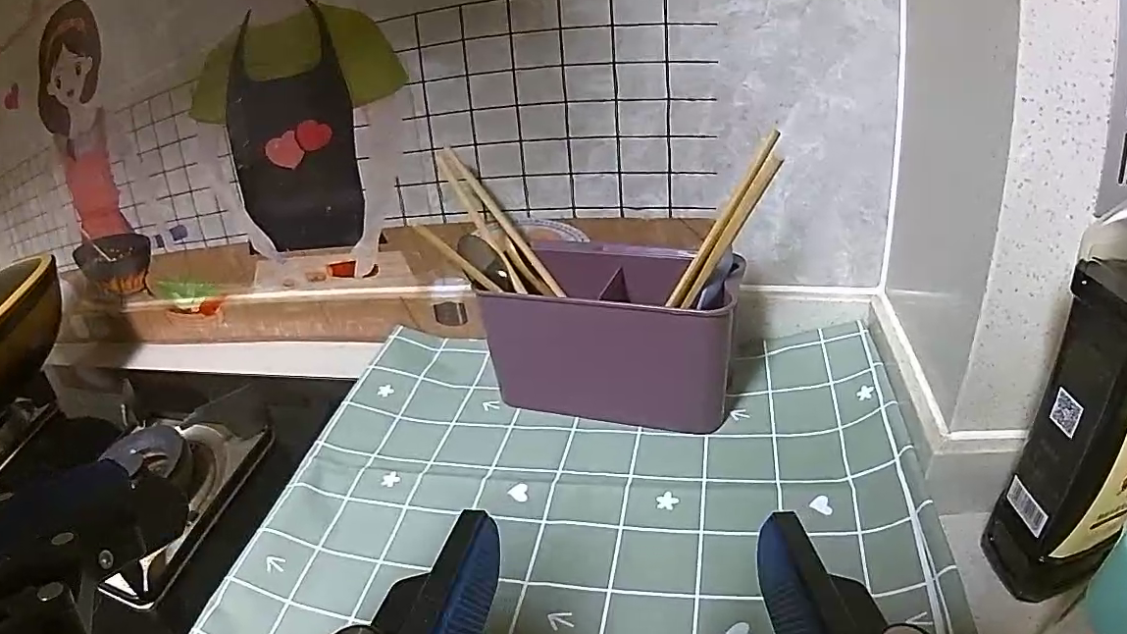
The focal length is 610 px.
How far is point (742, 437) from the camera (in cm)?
43.1
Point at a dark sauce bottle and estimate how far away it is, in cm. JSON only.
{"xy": [1097, 380], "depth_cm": 21.6}
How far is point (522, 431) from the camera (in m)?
0.451
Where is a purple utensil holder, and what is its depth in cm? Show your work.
Pixel: (606, 353)
Opposite edges: (482, 315), (731, 347)
Size in pixels = √((731 - 482)² + (347 - 315)²) = 251 px
True size ≈ 18.0 cm
Distance from the camera = focal length · true size / size in pixels = 610 · 18.0 / 251 = 43.7 cm
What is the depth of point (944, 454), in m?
0.328
